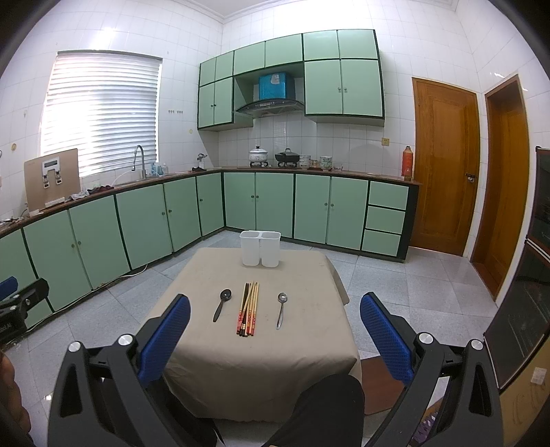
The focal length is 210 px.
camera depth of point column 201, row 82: 2.28 m
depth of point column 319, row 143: 2.36 m
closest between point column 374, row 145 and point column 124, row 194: point column 124, row 194
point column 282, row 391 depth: 0.43 m
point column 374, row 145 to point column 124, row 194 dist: 2.56 m
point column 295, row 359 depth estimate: 0.42 m
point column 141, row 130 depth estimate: 1.84 m
